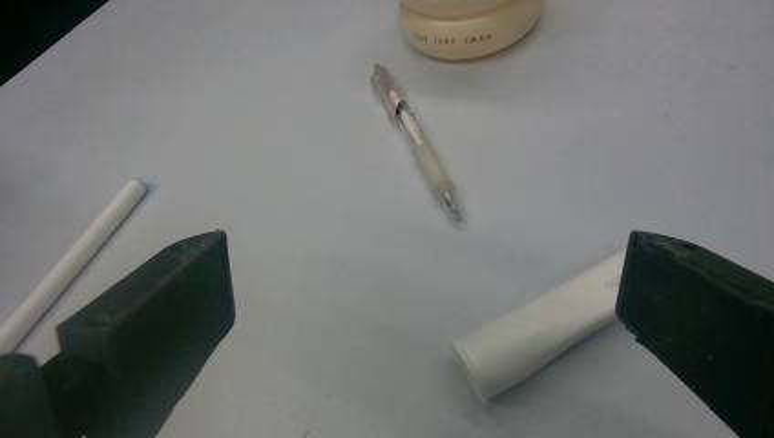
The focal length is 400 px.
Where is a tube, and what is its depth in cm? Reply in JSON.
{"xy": [539, 334], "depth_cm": 14.2}
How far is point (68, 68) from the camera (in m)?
0.443
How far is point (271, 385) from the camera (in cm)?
18.1
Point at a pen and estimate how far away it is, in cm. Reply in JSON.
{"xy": [417, 143], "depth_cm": 23.8}
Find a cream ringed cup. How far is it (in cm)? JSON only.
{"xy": [470, 26], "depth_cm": 25.0}
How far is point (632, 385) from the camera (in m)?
0.146
